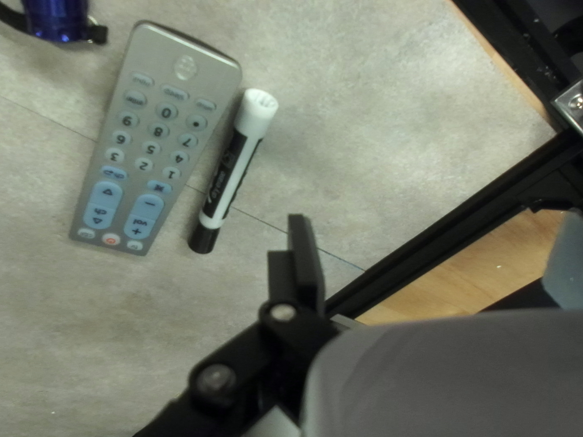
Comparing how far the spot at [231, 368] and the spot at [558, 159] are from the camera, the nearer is the spot at [231, 368].
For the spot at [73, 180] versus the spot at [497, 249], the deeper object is the spot at [497, 249].
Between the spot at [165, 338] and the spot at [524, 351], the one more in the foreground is the spot at [524, 351].
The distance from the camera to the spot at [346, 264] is 13.6 in.
